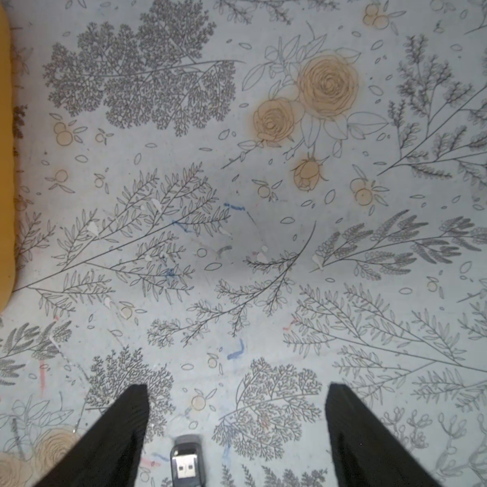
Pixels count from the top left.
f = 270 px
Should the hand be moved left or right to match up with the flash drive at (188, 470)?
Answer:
Left.
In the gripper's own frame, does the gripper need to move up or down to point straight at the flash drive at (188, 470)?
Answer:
Down.
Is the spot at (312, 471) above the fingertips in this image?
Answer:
No.
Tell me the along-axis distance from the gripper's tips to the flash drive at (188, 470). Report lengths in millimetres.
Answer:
Around 30 millimetres.
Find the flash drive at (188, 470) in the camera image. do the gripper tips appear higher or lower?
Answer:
Higher.
